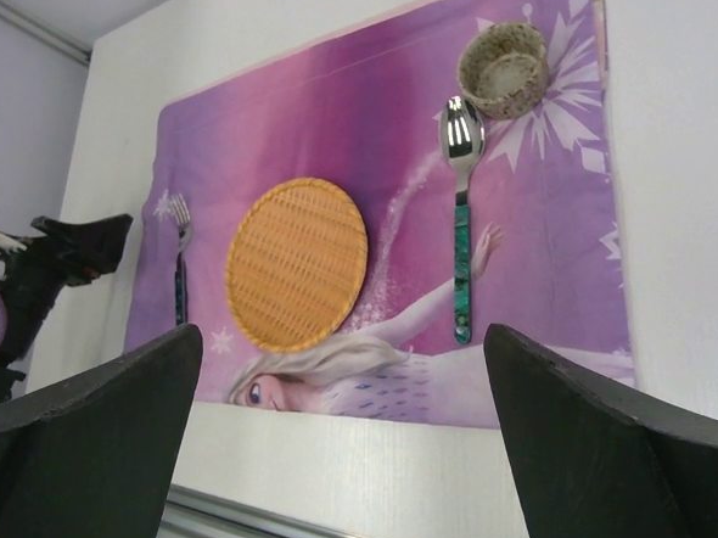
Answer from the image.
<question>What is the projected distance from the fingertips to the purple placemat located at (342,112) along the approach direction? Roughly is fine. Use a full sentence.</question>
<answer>The purple placemat located at (342,112) lies ahead of the gripper tips, along the gripper axis, by 37 cm.</answer>
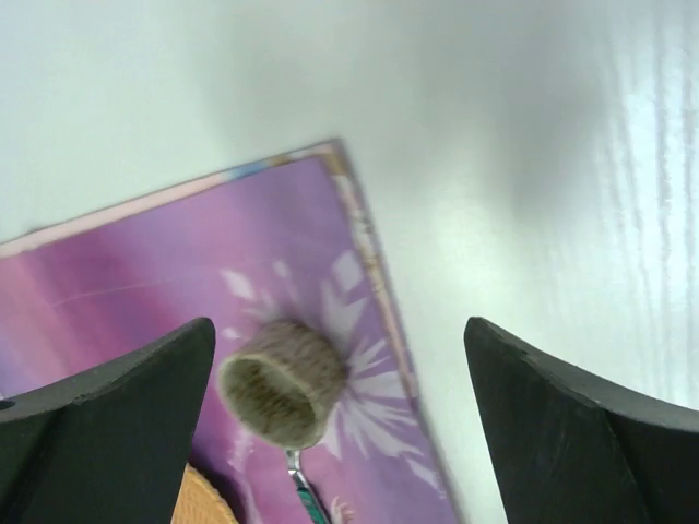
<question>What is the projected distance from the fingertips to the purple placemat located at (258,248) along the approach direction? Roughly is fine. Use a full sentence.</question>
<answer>The purple placemat located at (258,248) lies ahead of the gripper tips, along the gripper axis, by 8 cm.</answer>
